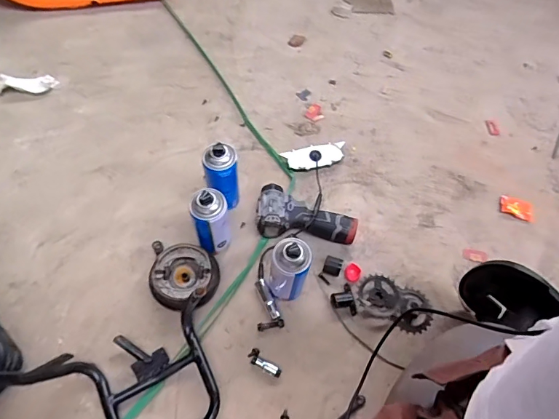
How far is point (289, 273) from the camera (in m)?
0.682
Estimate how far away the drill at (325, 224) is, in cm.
83.2
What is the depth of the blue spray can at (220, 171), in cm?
79.6
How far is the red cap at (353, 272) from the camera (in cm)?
81.0
